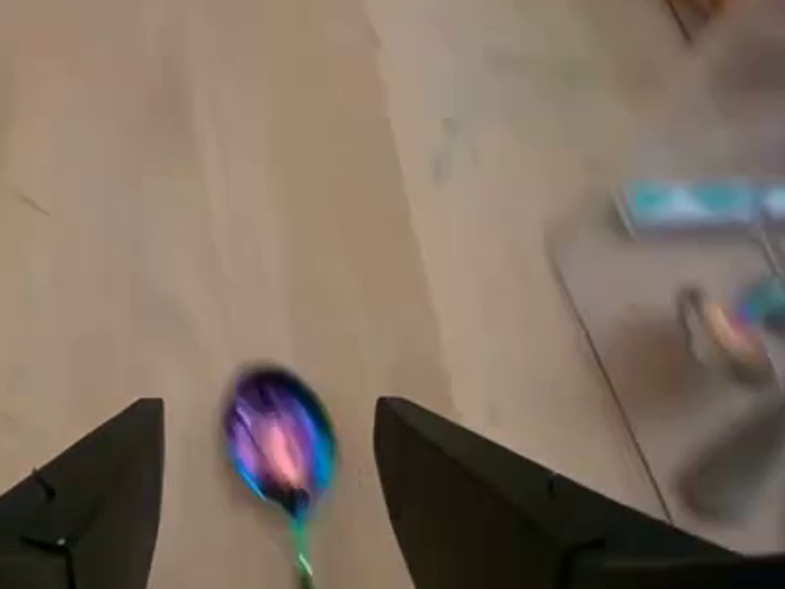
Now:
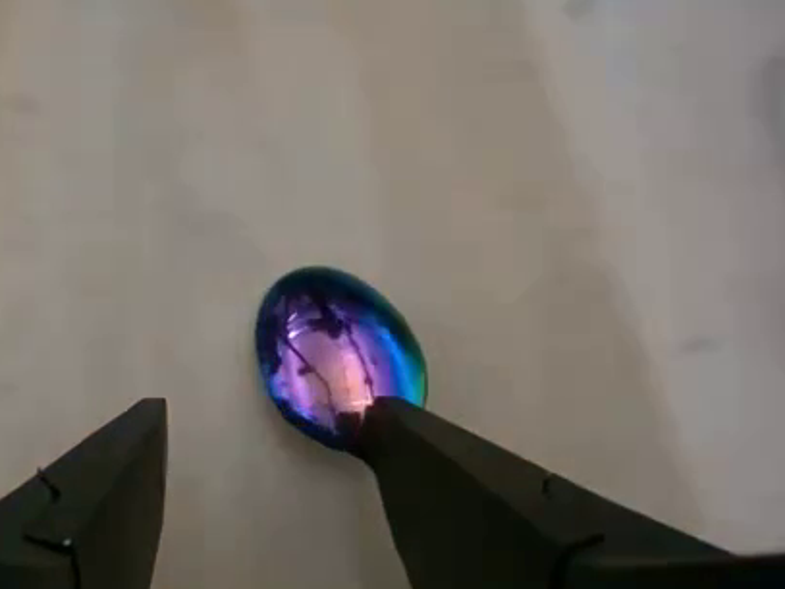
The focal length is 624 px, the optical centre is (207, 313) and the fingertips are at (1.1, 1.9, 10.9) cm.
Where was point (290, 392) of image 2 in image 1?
[242, 464]
